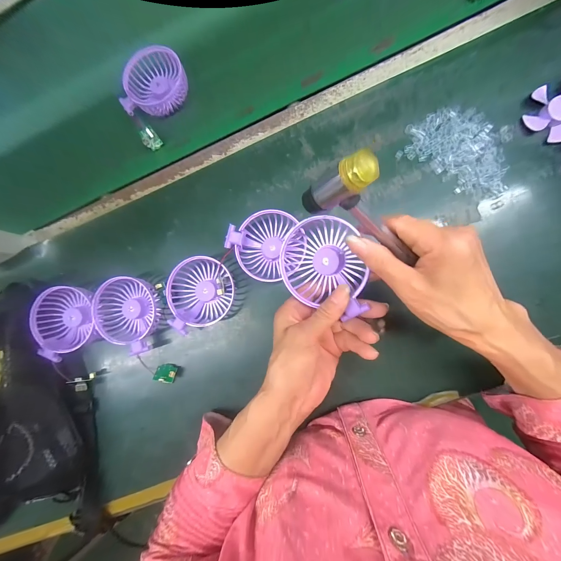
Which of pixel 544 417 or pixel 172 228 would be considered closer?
pixel 544 417

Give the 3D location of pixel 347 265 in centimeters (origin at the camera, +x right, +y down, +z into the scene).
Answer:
(7.0, -1.5, 25.7)

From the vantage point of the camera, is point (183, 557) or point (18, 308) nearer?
point (183, 557)

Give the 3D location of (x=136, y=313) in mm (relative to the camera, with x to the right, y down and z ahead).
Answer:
(-201, 46, 343)

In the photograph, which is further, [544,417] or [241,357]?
[241,357]

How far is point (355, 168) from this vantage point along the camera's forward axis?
0.158 m

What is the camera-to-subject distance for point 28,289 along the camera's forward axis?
1.137 feet

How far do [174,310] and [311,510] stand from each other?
25.1 centimetres

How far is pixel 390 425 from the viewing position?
0.824 ft

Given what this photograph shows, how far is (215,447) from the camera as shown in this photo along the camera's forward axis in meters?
0.251

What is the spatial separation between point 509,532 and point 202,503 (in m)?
0.242

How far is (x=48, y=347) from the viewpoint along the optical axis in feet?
1.112

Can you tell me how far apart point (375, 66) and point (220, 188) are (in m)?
0.270

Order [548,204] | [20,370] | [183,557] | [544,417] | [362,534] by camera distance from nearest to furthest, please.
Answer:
[362,534] → [544,417] → [183,557] → [548,204] → [20,370]

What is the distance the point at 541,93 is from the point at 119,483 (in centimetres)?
75.1

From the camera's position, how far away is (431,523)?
0.564 feet

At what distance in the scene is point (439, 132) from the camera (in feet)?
1.026

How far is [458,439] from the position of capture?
0.220 m

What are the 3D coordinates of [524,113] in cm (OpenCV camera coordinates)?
(30.0, -20.6, 30.2)

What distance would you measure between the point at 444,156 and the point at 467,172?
0.112ft

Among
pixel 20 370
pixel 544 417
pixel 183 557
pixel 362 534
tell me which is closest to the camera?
pixel 362 534

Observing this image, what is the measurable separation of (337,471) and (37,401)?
1.308ft

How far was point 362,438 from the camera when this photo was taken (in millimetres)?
240
